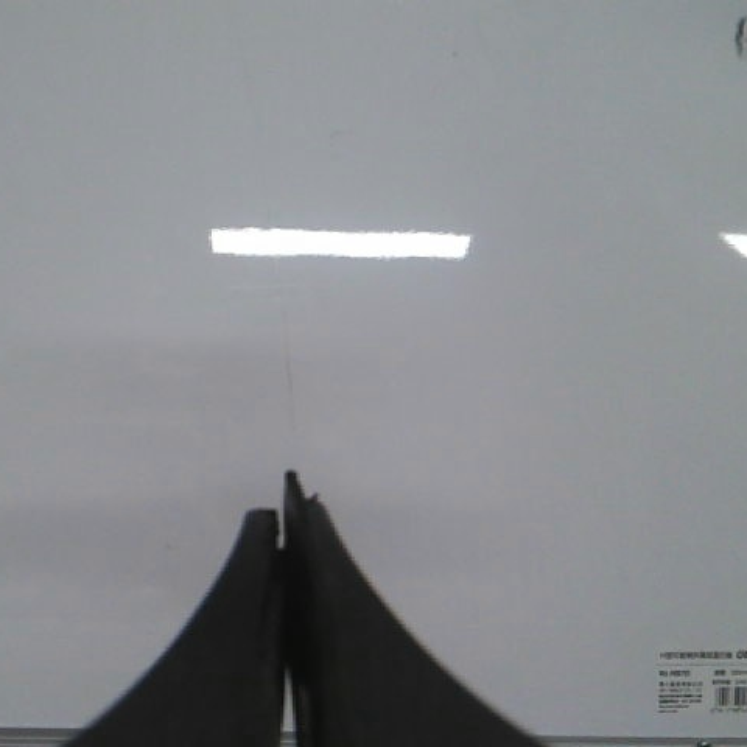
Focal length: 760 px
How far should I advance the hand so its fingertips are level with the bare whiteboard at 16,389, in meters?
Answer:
About 0.196 meters, forward only.
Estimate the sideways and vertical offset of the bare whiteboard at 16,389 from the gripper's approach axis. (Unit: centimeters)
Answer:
The alignment correction needed for the bare whiteboard at 16,389 in gripper coordinates is 11.2 centimeters to the left and 5.5 centimeters down.
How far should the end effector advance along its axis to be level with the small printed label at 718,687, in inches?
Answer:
Roughly 6.5 inches.
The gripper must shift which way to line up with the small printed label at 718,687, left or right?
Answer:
I'm going with right.
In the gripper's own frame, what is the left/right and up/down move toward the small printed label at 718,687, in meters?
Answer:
Move the gripper 0.186 meters to the right and 0.179 meters down.
